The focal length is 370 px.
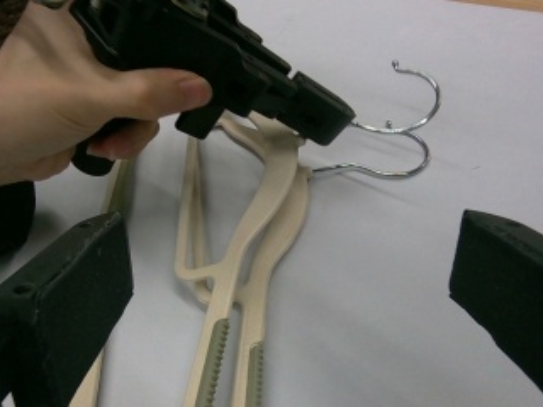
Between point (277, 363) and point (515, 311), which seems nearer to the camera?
point (515, 311)

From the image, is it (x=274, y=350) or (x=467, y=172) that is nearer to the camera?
(x=274, y=350)

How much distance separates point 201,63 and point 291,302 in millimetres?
115

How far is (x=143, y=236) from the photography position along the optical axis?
0.21 meters

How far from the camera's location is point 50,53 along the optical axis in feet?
0.49

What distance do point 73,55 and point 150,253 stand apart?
106mm

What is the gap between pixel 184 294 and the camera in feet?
0.61

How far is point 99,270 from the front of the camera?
0.252 feet

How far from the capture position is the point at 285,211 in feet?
0.68

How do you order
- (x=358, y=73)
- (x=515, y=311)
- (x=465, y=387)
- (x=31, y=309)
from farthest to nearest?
(x=358, y=73)
(x=465, y=387)
(x=515, y=311)
(x=31, y=309)

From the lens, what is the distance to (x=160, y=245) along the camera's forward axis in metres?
0.21

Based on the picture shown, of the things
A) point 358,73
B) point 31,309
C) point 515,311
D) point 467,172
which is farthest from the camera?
point 358,73

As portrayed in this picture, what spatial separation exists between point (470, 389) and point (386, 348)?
3.3 centimetres

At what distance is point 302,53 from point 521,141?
19.4 centimetres

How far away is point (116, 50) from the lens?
0.484ft

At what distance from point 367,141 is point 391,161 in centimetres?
2.4

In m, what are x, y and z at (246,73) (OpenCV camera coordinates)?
(-0.011, -0.056, 0.159)

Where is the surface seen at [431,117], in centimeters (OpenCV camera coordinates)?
(11.0, -5.9, 25.7)

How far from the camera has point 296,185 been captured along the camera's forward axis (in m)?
0.22

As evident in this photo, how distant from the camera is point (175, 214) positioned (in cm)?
22.3

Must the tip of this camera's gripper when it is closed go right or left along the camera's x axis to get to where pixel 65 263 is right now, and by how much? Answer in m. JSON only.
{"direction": "left", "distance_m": 0.042}

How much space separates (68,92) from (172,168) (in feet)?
0.35

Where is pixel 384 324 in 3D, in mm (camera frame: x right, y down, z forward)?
(50, 54, 164)

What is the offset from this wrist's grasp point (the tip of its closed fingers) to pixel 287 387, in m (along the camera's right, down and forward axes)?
(0.002, 0.069, 0.038)

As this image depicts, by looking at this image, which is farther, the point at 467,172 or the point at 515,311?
the point at 467,172

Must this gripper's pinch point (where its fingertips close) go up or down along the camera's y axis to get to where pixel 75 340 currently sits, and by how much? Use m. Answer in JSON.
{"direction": "down", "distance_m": 0.019}

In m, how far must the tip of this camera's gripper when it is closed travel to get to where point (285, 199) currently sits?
0.10
